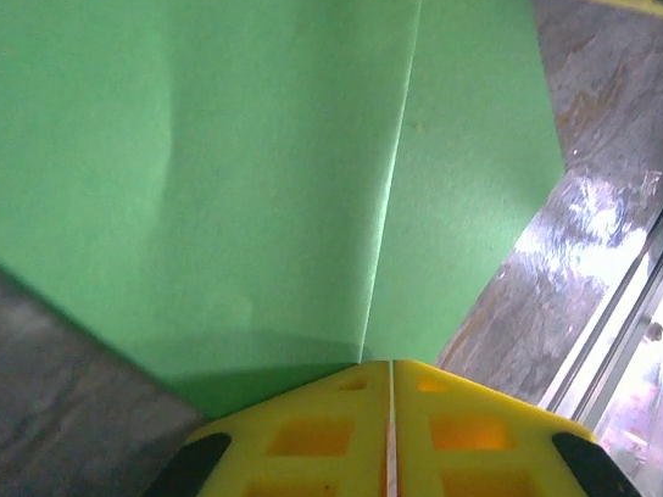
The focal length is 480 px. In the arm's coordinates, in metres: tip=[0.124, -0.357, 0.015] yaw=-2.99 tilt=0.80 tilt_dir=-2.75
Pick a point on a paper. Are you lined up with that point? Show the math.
Paper: at (230, 158)
Spot straight below the gripper: (378, 380)
Offset right in the image ≈ -0.028 m
Offset up in the image ≈ 0.049 m
Image right, in the arm's axes = (cos(yaw), sin(yaw)) = (cos(-2.99), sin(-2.99)) = (-0.989, -0.151)
Image up, in the arm's axes = (-sin(yaw), cos(yaw)) = (0.151, -0.989)
Move = offset right × image right + offset up × image up = -0.028 × (-0.989, -0.151) + 0.049 × (0.151, -0.989) = (0.035, -0.044) m
New position = tip + move = (0.124, -0.357) + (0.035, -0.044) = (0.159, -0.401) m
Distance to move = √(0.035² + (-0.044)²) = 0.056 m
Lined up (within 0.02 m)? 0.056 ≥ 0.02, so no
